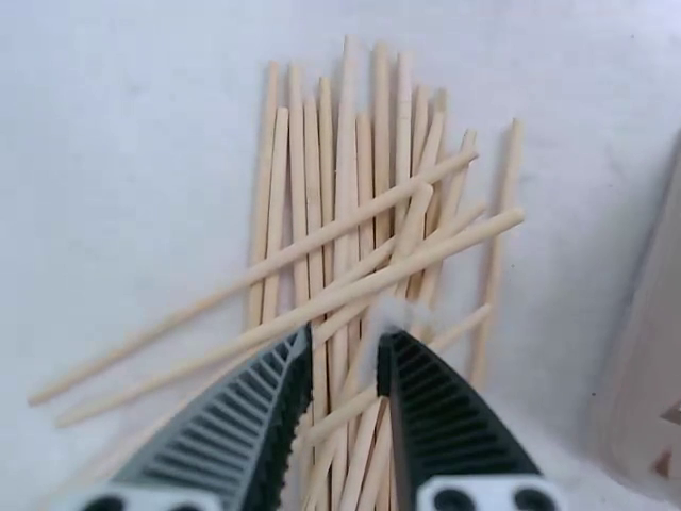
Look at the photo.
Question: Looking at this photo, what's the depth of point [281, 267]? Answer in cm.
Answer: 18.2 centimetres

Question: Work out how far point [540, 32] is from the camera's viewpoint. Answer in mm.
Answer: 178 millimetres

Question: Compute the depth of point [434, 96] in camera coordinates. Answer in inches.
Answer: 7.1 inches

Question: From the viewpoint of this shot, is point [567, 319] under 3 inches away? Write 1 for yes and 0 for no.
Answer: 0

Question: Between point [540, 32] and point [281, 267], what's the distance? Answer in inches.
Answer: 5.1 inches

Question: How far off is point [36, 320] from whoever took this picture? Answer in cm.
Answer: 19.0 centimetres

